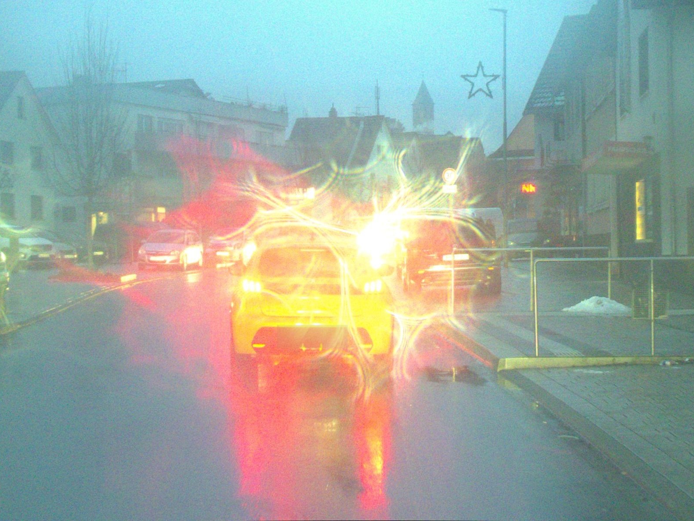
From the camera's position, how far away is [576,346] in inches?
657

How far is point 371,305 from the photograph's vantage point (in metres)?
14.8

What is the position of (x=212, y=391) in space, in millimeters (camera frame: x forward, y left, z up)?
(14185, 1278, -1240)

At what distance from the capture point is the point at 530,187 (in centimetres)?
7073

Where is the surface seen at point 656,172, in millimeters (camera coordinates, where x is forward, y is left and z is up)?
(31636, -6591, 1872)

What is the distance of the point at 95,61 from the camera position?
144ft

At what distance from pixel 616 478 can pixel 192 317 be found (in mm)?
6395

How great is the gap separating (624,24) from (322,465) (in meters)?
23.7

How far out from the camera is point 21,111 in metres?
77.4

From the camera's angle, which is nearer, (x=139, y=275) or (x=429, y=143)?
(x=139, y=275)

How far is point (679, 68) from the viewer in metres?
28.4

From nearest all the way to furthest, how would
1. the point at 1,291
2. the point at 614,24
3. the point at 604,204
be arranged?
the point at 1,291, the point at 614,24, the point at 604,204

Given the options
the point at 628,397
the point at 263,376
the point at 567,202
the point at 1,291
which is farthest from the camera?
the point at 567,202

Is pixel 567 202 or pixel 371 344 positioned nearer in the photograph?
pixel 371 344

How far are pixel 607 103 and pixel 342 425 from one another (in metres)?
32.6

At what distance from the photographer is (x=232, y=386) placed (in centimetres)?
1457

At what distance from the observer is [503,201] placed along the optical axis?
191ft

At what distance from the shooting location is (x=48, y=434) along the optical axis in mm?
11189

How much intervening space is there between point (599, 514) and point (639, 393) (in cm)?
528

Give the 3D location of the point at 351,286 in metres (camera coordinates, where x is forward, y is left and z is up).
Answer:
(14.77, -0.05, -0.26)

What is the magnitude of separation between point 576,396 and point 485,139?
45215 mm

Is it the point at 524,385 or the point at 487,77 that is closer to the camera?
the point at 524,385

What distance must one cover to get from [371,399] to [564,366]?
7.15 ft
